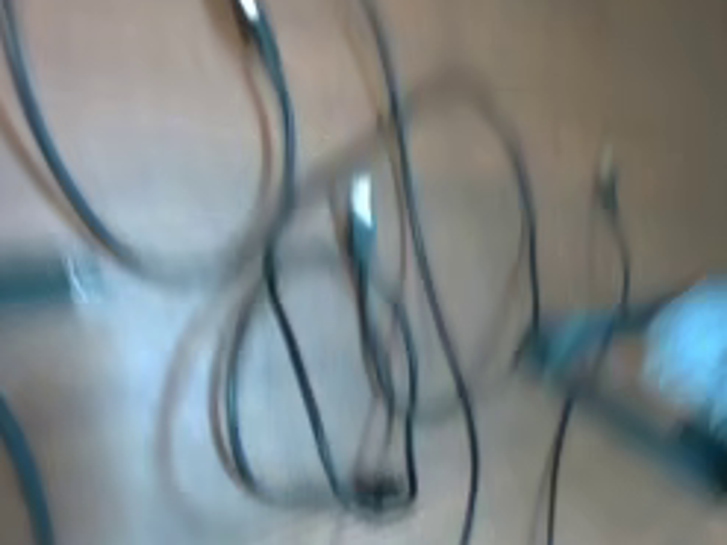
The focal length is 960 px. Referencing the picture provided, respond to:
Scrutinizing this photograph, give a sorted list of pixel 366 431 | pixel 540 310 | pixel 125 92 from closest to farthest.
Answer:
pixel 125 92 → pixel 366 431 → pixel 540 310

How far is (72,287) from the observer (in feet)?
0.913

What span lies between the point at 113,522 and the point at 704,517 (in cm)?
53.8

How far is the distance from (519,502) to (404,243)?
150 mm

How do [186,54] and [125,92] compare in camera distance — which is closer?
[125,92]

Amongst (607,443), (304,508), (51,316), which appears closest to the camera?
(51,316)

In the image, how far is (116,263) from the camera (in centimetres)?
29.1

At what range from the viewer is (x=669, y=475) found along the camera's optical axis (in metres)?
0.631

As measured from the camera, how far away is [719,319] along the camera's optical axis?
16.1 centimetres

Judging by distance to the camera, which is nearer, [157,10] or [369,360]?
[157,10]

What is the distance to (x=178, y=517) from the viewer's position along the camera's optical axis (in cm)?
29.8

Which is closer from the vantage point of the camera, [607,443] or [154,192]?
[154,192]

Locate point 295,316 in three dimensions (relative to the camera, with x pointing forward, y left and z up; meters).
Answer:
(0.349, 0.023, -0.016)

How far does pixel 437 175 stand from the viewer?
0.429m

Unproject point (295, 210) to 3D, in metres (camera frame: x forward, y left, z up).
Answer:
(0.355, 0.023, 0.022)

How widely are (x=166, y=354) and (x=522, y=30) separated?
29.2 cm

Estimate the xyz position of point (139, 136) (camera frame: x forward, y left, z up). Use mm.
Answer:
(302, 65, 39)

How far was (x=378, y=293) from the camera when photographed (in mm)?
388

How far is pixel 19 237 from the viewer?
0.880 ft

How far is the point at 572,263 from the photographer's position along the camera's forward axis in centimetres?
53.4

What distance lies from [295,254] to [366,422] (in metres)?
0.073

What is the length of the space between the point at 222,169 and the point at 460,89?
162mm

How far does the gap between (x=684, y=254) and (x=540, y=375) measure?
0.257 meters
